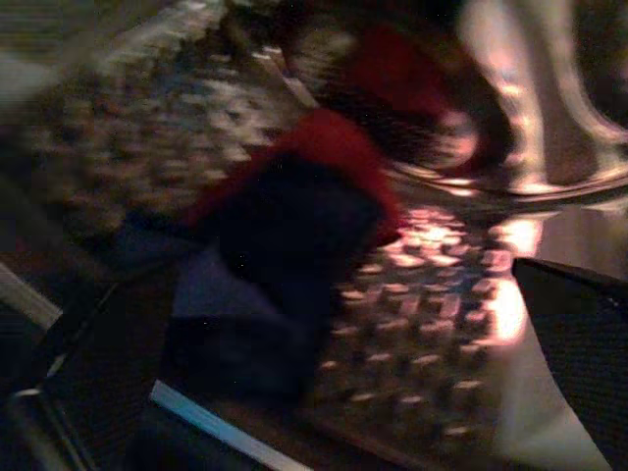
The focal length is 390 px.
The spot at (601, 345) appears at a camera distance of 71 millimeters.
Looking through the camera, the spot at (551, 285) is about 84 millimeters away.
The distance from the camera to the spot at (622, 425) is 69 millimeters.
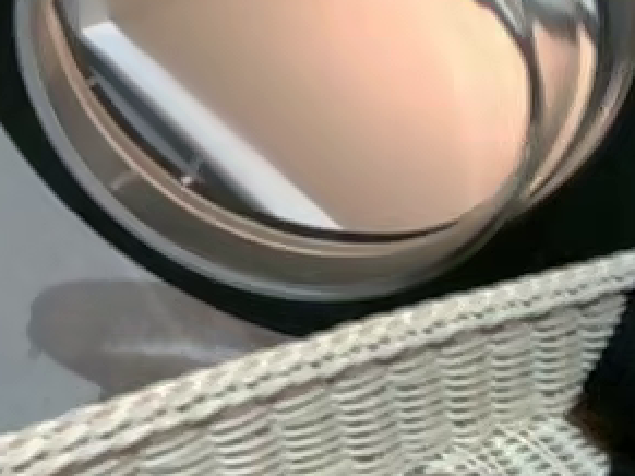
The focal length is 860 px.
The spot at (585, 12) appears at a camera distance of 351 millimeters.
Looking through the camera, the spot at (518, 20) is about 340 millimeters away.
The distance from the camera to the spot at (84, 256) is 900 millimeters.
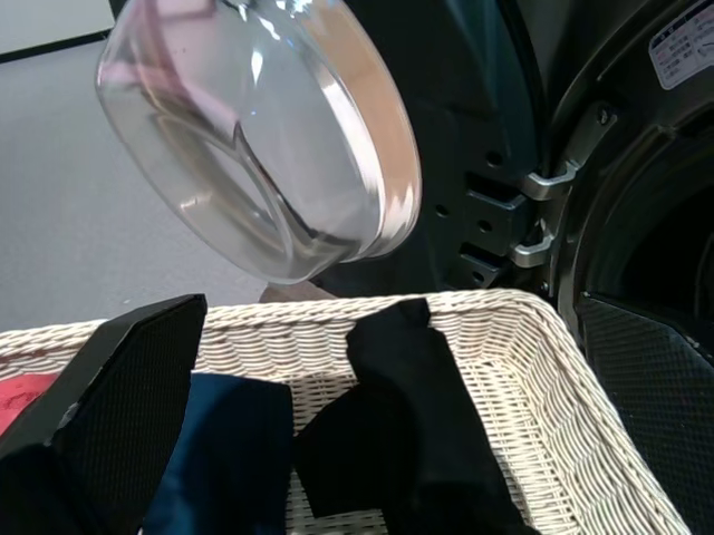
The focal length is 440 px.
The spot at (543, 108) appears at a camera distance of 242 millimeters.
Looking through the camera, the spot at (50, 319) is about 849 millimeters away.
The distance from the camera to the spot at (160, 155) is 372 millimeters.
